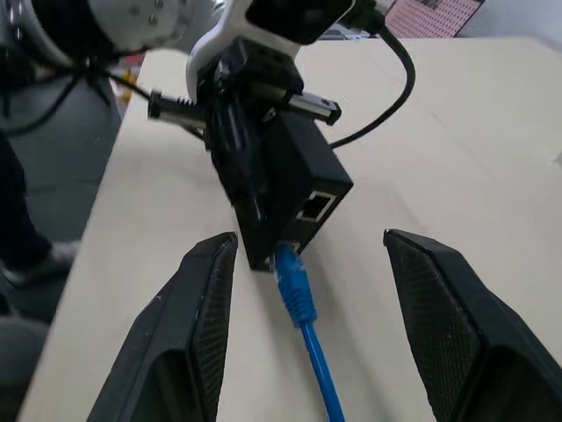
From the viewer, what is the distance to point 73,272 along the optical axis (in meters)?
0.23

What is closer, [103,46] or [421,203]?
[103,46]

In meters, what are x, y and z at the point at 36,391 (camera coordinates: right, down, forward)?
(-0.127, 0.096, 0.181)

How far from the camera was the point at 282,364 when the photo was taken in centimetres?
19.7

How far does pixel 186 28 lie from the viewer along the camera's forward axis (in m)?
0.20

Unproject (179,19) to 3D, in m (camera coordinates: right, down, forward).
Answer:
(-0.057, -0.112, 0.201)

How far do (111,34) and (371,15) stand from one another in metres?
0.15

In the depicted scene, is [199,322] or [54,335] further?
[54,335]

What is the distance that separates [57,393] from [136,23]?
0.21m

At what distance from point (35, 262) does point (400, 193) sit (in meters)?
0.95

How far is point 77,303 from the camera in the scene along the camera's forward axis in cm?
21.6

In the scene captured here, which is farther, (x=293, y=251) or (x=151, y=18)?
(x=151, y=18)

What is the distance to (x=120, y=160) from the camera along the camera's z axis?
310 millimetres

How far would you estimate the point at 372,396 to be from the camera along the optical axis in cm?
18.7

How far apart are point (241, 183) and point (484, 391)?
0.10 m

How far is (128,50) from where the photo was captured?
0.22 m

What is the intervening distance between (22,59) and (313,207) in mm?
225

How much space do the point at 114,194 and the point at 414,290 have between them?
260 mm

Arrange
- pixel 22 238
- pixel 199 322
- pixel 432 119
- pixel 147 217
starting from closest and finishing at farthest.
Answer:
pixel 199 322
pixel 147 217
pixel 432 119
pixel 22 238

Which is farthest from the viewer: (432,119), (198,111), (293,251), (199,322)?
(432,119)

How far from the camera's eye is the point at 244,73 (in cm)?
15.7

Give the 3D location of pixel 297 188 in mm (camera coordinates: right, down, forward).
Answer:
(7, -8, 125)

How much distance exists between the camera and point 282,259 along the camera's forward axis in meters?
0.13
